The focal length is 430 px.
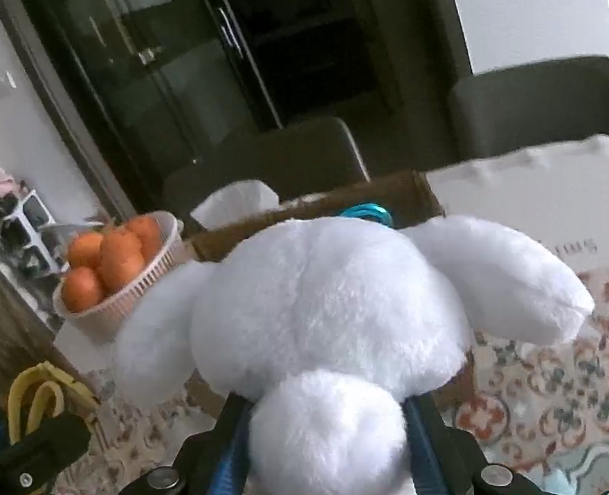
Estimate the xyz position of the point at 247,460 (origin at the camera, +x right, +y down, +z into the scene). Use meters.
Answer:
(-0.014, 0.051, 0.093)

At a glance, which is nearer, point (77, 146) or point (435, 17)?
point (435, 17)

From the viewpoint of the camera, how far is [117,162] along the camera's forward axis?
5.650 feet

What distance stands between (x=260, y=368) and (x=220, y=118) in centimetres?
162.6

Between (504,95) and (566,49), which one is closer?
(504,95)

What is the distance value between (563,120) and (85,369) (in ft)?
2.94

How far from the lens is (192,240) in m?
0.41

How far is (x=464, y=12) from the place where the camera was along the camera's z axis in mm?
1168

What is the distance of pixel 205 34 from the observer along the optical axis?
1.40 m

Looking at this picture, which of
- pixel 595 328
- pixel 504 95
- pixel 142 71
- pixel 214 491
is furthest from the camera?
pixel 142 71

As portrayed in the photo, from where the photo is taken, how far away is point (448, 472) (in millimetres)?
73

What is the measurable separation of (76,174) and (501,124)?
5.439 feet

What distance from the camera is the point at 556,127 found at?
2.078 ft

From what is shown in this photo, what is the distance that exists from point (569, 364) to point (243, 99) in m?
1.48

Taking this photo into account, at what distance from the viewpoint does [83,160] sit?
1609mm

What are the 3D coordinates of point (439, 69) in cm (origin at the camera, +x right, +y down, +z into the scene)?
(51.3, -70.1, 150.0)

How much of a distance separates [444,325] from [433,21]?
1559mm

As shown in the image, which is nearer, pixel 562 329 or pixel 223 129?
pixel 562 329

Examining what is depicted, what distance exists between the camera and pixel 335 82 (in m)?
1.57

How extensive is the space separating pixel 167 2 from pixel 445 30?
981mm

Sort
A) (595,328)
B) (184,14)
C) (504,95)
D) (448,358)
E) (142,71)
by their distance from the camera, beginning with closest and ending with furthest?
1. (448,358)
2. (595,328)
3. (504,95)
4. (184,14)
5. (142,71)

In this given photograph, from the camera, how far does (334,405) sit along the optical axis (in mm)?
88

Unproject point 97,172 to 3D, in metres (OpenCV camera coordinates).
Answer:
(-0.885, -0.336, 1.663)
